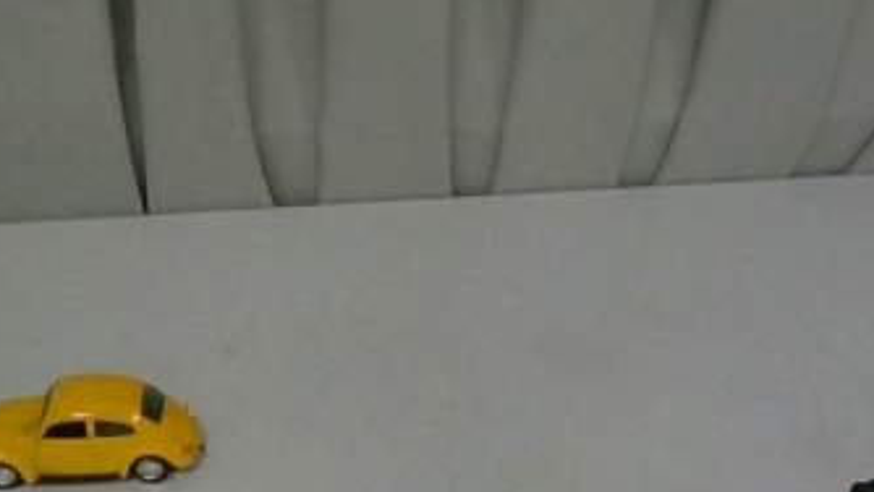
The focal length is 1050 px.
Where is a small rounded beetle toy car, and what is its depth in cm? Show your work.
Pixel: (98, 425)
Edge pixels: (86, 374), (89, 476)
Size in the image = sqrt((89 - 86)^2 + (476 - 374)^2) = 102 px
Physical size: about 4.7 cm
Depth = focal length * physical size / size in the image = 1050 * 4.7 / 102 = 48.4 cm
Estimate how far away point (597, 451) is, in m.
0.517
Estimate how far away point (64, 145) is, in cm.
65.8
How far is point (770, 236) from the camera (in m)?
0.735
